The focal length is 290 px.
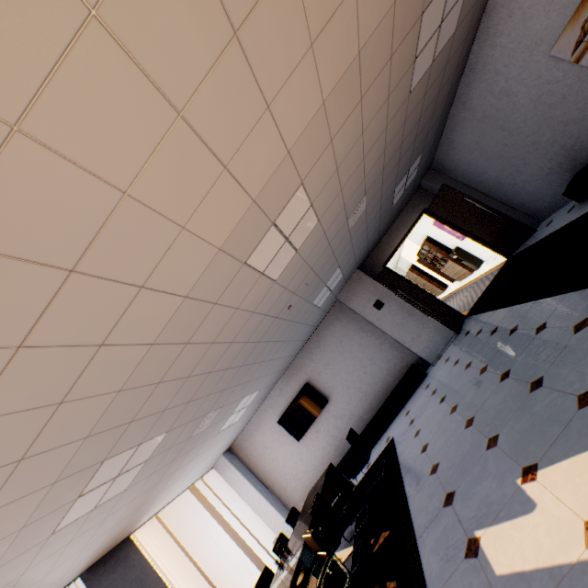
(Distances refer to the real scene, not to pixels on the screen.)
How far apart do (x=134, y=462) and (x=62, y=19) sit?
4.27 metres

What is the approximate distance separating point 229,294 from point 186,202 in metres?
1.34

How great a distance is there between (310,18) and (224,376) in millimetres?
4199

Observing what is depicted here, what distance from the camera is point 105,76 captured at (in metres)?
1.18

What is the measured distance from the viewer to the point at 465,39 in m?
4.31

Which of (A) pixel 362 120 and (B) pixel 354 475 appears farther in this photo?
(B) pixel 354 475

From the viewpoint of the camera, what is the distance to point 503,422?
3111mm

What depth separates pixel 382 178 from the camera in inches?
200

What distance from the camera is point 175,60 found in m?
1.36

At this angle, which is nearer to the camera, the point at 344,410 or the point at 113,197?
the point at 113,197

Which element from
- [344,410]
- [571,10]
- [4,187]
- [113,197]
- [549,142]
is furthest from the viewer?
[344,410]

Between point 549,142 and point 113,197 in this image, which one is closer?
point 113,197

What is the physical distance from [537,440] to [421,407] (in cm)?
373

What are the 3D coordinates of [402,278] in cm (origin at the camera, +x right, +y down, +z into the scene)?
(304, -42, 820)

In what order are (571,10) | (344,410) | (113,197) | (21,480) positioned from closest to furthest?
(113,197) → (21,480) → (571,10) → (344,410)

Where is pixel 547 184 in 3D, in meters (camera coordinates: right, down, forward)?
(5.29, -2.30, 6.15)

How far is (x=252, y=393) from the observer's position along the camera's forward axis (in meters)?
6.85

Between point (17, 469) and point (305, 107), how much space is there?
135 inches

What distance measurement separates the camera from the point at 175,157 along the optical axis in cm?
165

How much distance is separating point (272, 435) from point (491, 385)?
6.33 meters

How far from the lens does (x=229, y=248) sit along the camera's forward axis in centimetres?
260

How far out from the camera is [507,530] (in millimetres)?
2174

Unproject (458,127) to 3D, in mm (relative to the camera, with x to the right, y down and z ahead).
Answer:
(3532, -3572, 6297)
